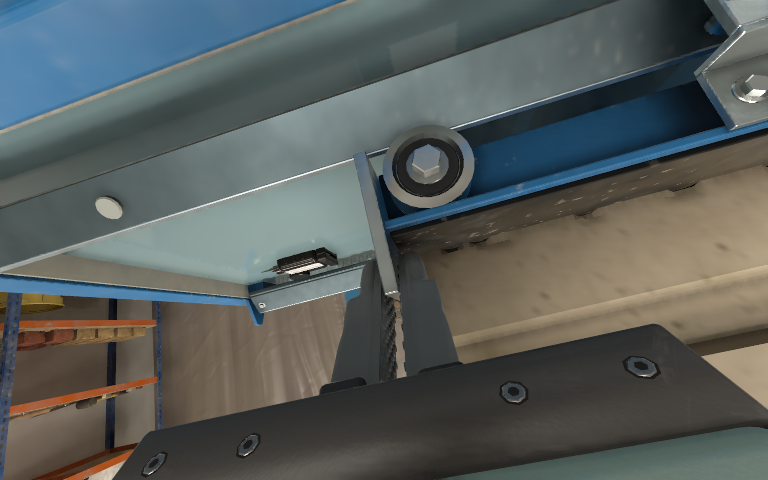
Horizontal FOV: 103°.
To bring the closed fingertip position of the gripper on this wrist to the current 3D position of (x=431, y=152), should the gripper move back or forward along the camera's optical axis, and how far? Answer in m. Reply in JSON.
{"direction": "back", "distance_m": 0.020}

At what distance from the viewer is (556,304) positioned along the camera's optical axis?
0.526 ft

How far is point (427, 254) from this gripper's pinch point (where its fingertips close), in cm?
3.5

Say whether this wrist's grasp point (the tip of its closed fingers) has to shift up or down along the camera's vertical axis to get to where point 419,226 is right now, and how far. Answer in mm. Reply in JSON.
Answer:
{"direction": "up", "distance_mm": 23}

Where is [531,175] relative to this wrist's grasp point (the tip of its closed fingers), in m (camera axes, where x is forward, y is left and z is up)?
(0.000, -0.067, 0.049)

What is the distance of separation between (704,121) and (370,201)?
16.0 centimetres

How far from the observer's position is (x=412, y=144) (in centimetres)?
14.3

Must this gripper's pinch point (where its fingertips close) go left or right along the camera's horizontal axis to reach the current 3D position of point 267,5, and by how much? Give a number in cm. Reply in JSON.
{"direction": "left", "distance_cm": 4.4}

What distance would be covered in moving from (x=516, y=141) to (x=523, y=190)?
1.84 inches

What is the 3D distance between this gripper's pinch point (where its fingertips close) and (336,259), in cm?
36.7

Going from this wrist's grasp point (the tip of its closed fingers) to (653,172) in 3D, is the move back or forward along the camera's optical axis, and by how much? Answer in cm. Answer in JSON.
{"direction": "back", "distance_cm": 2.3}

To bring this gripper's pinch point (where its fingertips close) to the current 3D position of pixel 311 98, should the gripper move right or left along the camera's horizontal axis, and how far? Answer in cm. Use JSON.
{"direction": "left", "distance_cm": 4.9}

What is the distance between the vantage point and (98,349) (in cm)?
238.8

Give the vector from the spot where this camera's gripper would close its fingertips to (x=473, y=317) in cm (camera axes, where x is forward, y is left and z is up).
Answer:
(1.5, -4.3, -2.5)

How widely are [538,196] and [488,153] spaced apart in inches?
1.70

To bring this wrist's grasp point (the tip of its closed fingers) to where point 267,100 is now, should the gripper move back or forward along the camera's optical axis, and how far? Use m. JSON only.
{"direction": "forward", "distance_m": 0.025}

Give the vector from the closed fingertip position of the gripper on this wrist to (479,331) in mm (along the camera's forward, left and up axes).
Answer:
(13, -45, -32)

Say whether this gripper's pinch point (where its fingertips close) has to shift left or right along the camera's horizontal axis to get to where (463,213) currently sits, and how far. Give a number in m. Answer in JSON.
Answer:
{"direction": "right", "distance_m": 0.028}

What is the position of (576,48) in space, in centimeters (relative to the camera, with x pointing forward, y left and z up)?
(13.5, -8.4, 8.4)

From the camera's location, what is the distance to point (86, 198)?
0.163 meters
